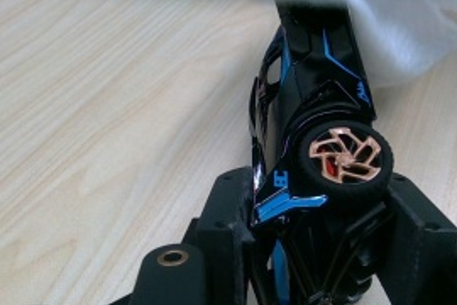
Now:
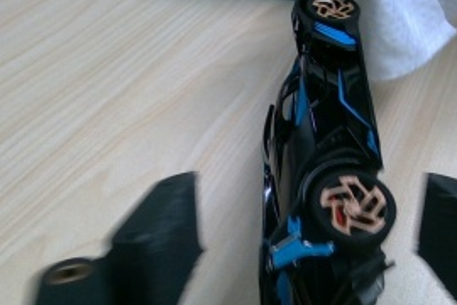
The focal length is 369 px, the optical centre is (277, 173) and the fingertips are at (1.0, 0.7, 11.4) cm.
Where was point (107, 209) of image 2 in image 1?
[84, 208]
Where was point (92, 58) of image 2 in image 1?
[69, 62]
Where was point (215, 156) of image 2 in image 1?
[196, 147]
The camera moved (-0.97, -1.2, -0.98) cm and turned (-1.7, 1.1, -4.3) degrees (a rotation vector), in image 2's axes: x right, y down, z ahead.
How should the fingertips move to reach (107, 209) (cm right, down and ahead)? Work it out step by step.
Same point in image 1: (84, 208)
Lens distortion: small
With the camera's turn undone = (84, 208) rotated by (1.7, -1.1, 4.3) degrees = (74, 182)
Disparity in x = 74 − 107 = -33 px
Pixels from centre = 74 − 277 = -203 px
Depth = (focal length × move right − pixels from centre × move ahead) ÷ disparity = (369 × (-0.97) − (-203) × (-0.98)) ÷ (-33) = (-357.93 − 198.94) ÷ (-33) = -556.87 ÷ (-33) = 16.9 cm
Right of the camera = (x − centre x) × depth ÷ focal length = (107 − 277) × 16.9 ÷ 369 = -7.8 cm
Down from the camera = (y − centre y) × depth ÷ focal length = (209 − 173) × 16.9 ÷ 369 = 1.6 cm
From the fingertips = (right, down, depth) − fingertips = (-7.8, 1.6, 16.9) − (1.0, 0.7, 11.4) = (-8.8, 0.9, 5.5) cm
Between the fingers? no
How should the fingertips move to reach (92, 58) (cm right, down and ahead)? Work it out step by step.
Same point in image 1: (69, 62)
Lens distortion: small
With the camera's turn undone = (69, 62) rotated by (1.7, -1.1, 4.3) degrees = (67, 33)
Disparity in x = 67 − 92 = -25 px
Pixels from centre = 67 − 277 = -210 px
Depth = (focal length × move right − pixels from centre × move ahead) ÷ disparity = (369 × (-0.97) − (-210) × (-0.98)) ÷ (-25) = (-357.93 − 205.8) ÷ (-25) = -563.73 ÷ (-25) = 22.5 cm
Right of the camera ≈ -11.4 cm
Down from the camera ≈ -7.1 cm
From the fingertips = (right, down, depth) − fingertips = (-11.4, -7.1, 22.5) − (1.0, 0.7, 11.4) = (-12.4, -7.8, 11.1) cm
Between the fingers? no
